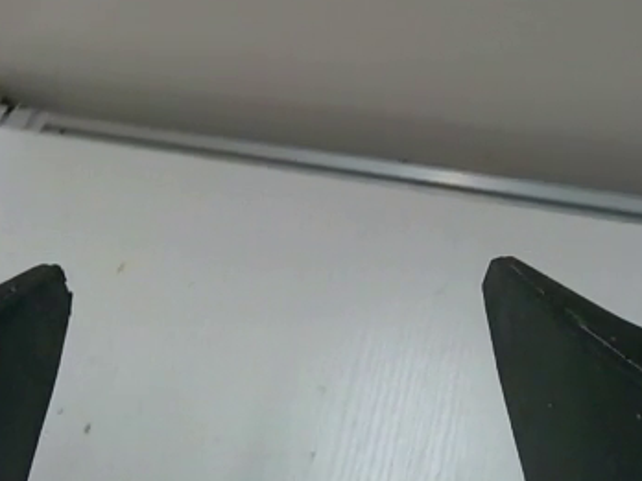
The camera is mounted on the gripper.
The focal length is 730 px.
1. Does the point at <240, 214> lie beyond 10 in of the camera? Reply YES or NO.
YES
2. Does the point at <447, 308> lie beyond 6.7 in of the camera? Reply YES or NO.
YES
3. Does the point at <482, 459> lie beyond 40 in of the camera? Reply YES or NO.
NO
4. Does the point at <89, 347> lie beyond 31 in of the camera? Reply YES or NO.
NO
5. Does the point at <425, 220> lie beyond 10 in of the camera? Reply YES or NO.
YES
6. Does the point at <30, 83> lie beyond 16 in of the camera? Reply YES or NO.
YES
